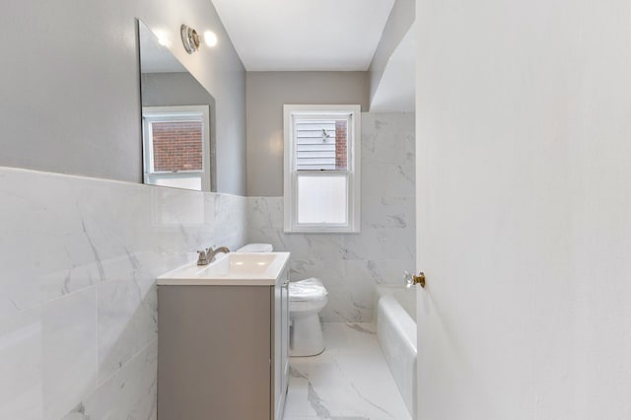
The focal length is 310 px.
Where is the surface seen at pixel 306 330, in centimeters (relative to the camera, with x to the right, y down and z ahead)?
(-7, 96, 244)

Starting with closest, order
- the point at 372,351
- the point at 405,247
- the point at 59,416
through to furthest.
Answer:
the point at 59,416 < the point at 372,351 < the point at 405,247

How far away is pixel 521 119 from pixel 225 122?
2166 millimetres

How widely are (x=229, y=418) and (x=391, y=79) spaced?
2.36 meters

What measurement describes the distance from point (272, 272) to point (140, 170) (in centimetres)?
72

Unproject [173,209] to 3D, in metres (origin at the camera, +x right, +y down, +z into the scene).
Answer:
(-0.68, 0.00, 1.46)

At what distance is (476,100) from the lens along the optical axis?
2.21 ft

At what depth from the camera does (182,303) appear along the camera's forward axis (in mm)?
1321

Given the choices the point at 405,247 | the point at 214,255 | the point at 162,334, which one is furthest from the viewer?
the point at 405,247

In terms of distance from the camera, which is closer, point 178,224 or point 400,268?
point 178,224

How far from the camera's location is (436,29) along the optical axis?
89 centimetres

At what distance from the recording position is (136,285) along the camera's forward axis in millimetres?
1148

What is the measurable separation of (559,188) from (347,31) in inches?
93.0

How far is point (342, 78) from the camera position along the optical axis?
306cm

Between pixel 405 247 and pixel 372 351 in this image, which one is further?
pixel 405 247

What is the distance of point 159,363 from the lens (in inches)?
51.3

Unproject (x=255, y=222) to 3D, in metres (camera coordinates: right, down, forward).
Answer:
(-0.60, 0.12, 3.09)

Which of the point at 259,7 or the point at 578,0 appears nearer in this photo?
the point at 578,0

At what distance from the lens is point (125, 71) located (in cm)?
112

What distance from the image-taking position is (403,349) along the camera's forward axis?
190cm

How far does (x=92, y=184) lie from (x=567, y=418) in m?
1.20

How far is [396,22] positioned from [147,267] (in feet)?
6.60

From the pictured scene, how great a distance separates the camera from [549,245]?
1.55ft
